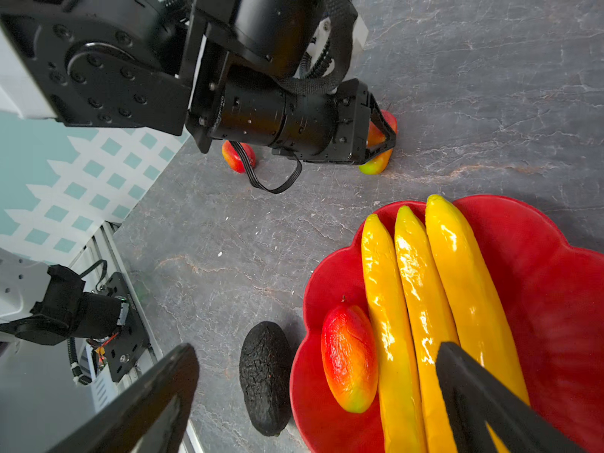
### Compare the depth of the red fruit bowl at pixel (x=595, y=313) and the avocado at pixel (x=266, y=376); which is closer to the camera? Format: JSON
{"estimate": "red fruit bowl"}

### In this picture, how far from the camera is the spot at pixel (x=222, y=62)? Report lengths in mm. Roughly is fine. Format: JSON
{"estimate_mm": 149}

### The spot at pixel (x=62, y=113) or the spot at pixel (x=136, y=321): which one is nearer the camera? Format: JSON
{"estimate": "spot at pixel (x=62, y=113)"}

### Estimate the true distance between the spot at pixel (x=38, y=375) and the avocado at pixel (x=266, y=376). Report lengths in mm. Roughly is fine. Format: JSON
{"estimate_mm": 557}

